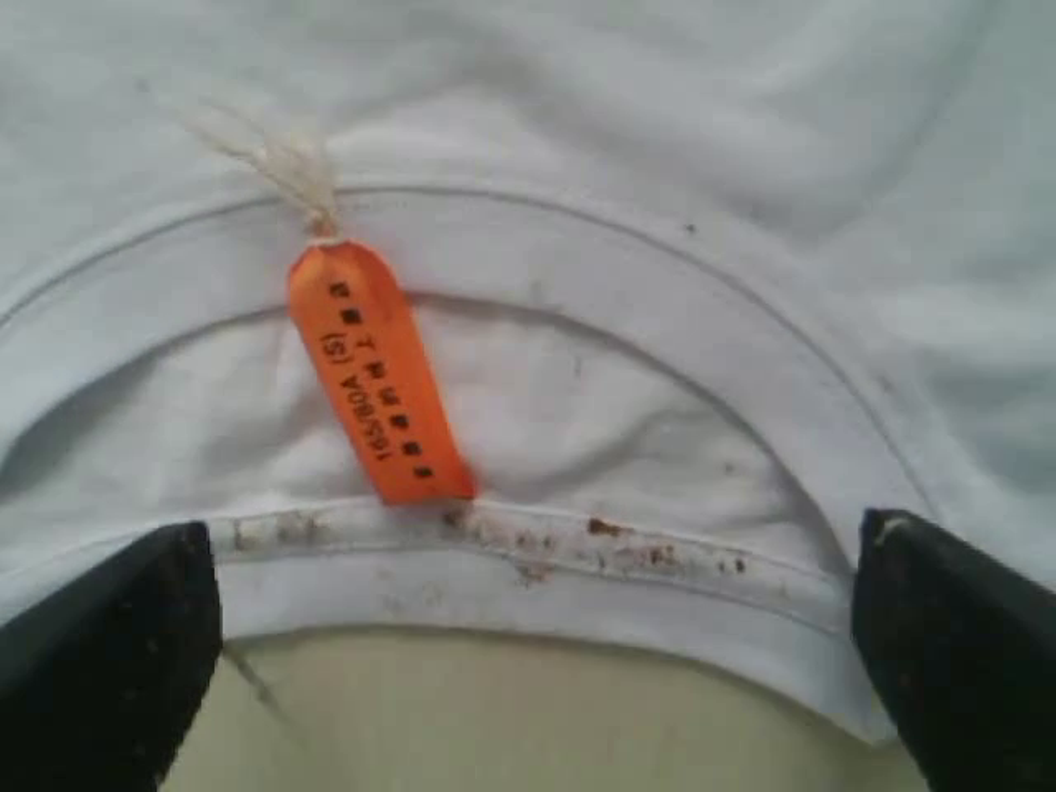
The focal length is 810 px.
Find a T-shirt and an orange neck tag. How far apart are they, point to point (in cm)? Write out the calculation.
T-shirt: pixel (716, 251), depth ≈ 13.8 cm
Orange neck tag: pixel (350, 309), depth ≈ 13.5 cm
Difference across the image ≈ 6.2 cm
Depth difference = 13.8 − 13.5 = 0.3 cm
Distance = √(difference across the image² + depth difference²) = √(6.2² + 0.3²) = 6.2 cm
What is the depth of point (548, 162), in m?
0.14
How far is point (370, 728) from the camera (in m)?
0.17
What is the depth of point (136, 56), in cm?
13.8
